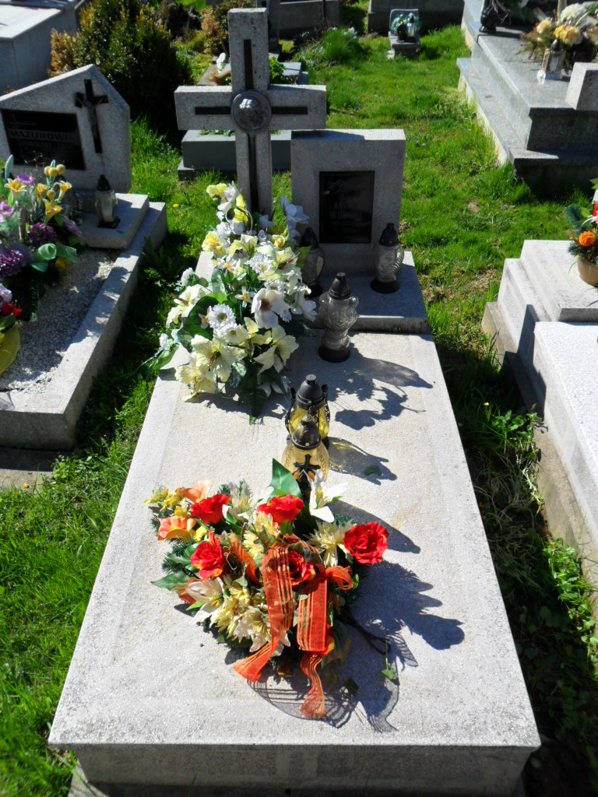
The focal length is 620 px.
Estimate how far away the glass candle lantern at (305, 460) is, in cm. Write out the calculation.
Edges: (309, 413), (304, 497)
Real size ≈ 21.3 cm
Size in pixels = sqrt((309 - 304)^2 + (497 - 413)^2) = 84 px
Depth = focal length * real size / size in pixels = 620 * 21.3 / 84 = 157.2 cm
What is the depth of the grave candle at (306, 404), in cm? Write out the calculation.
Edges: (308, 375), (326, 445)
Real size ≈ 20.8 cm
Size in pixels = sqrt((326 - 308)^2 + (445 - 375)^2) = 72 px
Depth = focal length * real size / size in pixels = 620 * 20.8 / 72 = 179.1 cm
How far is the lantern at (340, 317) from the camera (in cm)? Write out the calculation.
Edges: (340, 272), (333, 362)
Real size ≈ 30.2 cm
Size in pixels = sqrt((340 - 333)^2 + (362 - 272)^2) = 90 px
Depth = focal length * real size / size in pixels = 620 * 30.2 / 90 = 208.0 cm
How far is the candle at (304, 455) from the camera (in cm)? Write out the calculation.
Edges: (309, 414), (304, 497)
Real size ≈ 21.4 cm
Size in pixels = sqrt((309 - 304)^2 + (497 - 414)^2) = 83 px
Depth = focal length * real size / size in pixels = 620 * 21.4 / 83 = 159.9 cm
